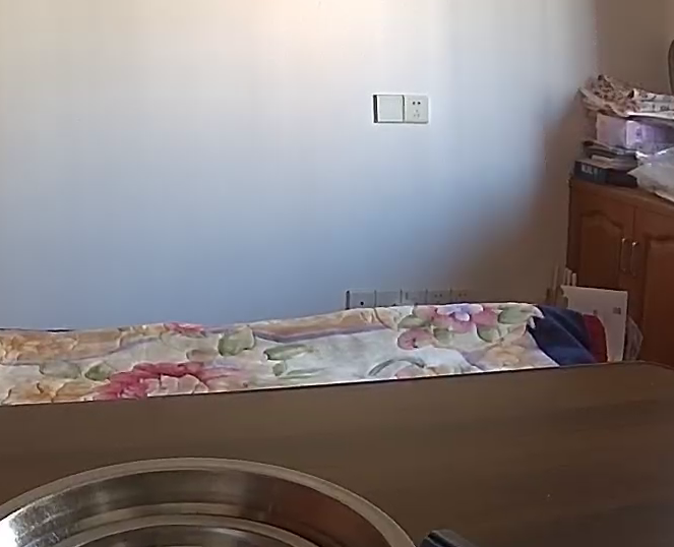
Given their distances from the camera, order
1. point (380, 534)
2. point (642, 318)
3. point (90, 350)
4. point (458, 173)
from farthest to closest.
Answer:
point (458, 173) > point (642, 318) > point (90, 350) > point (380, 534)

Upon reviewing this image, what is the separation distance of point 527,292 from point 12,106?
5.644ft

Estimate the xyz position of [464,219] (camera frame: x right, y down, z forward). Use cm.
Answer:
(40.7, -17.6, 239.3)

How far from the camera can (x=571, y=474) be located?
0.46m

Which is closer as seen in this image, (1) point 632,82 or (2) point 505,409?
(2) point 505,409

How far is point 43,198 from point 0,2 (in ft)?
2.00

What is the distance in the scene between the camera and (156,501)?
0.30 metres

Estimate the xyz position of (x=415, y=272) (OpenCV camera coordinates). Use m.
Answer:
(0.248, -0.004, 2.395)

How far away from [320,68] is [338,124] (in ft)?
0.57

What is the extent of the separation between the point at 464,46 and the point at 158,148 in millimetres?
990

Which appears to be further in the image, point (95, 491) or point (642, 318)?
point (642, 318)

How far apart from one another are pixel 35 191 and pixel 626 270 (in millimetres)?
1757

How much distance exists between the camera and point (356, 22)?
2189mm

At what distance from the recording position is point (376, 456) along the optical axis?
0.48 m

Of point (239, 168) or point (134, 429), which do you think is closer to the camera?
point (134, 429)

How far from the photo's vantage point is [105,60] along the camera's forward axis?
6.748 feet

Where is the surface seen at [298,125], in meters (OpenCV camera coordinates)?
(-0.105, -0.437, 2.218)

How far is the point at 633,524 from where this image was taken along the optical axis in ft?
1.32

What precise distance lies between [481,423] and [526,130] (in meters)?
2.00

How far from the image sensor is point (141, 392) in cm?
122.6

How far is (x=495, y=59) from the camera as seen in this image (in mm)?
2302

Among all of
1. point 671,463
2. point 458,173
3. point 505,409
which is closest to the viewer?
point 671,463

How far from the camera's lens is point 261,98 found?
217.9 centimetres
